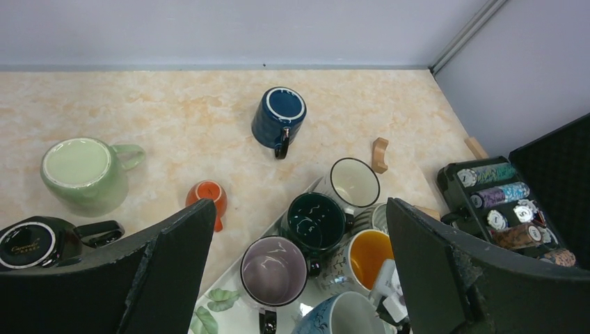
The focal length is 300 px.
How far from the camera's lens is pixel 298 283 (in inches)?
15.90

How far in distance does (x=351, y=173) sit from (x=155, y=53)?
44.0 centimetres

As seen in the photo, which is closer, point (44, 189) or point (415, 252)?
point (415, 252)

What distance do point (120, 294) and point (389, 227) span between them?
0.374 ft

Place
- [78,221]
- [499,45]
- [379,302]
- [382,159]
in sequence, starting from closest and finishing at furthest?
[379,302] → [78,221] → [382,159] → [499,45]

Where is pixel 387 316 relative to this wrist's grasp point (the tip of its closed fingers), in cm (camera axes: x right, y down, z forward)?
(7.5, 11.0, 10.9)

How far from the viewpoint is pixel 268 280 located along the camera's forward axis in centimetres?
45.1

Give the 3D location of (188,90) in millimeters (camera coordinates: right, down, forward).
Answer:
(-217, -149, 582)

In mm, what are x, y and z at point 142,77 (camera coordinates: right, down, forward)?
(-297, -168, 562)

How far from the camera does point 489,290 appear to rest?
0.069m

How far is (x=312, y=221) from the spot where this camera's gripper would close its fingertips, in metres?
0.351

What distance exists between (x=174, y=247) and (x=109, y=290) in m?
0.034

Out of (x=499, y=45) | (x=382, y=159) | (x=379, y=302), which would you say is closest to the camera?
(x=379, y=302)

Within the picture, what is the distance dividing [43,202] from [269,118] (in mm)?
350

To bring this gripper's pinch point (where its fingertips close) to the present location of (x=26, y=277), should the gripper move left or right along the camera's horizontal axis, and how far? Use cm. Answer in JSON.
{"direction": "left", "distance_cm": 4.3}

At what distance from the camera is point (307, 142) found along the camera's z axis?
615 mm

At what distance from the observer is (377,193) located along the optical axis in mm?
484

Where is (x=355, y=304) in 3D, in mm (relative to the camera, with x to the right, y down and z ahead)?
(66, 164, 356)

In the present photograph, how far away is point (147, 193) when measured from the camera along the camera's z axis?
1.535 feet

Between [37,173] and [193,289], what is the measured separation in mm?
462

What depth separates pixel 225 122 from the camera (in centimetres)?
57.3

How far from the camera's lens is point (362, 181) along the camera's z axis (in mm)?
521

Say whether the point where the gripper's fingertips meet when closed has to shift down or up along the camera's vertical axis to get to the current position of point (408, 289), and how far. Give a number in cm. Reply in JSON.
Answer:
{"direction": "down", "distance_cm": 2.9}

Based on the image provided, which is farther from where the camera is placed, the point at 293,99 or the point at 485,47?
the point at 485,47

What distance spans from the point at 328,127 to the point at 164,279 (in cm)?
58.0

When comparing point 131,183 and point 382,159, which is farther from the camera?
point 382,159

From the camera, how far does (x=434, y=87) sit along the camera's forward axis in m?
0.855
